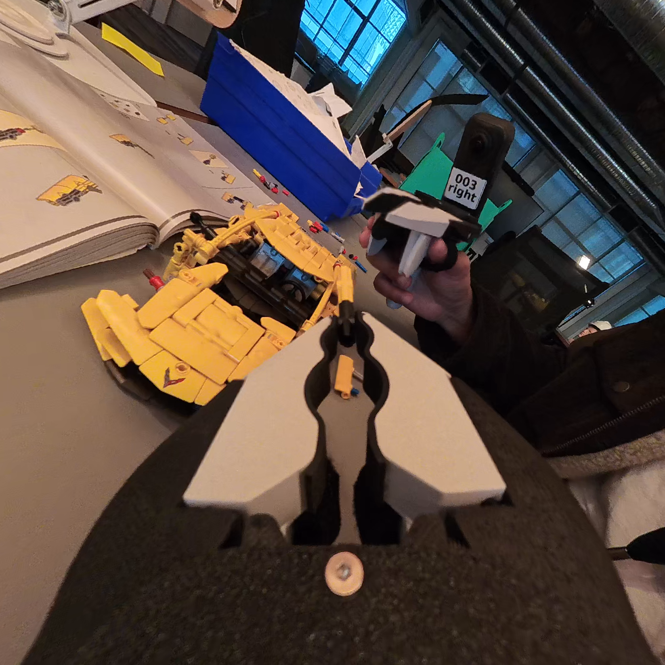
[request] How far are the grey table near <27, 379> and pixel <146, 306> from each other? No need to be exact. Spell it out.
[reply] Five centimetres.
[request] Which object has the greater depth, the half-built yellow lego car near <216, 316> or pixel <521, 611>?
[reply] The half-built yellow lego car near <216, 316>.
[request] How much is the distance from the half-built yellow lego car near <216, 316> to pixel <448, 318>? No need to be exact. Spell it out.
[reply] Twenty-nine centimetres.
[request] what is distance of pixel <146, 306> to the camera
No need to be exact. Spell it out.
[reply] Sixteen centimetres.
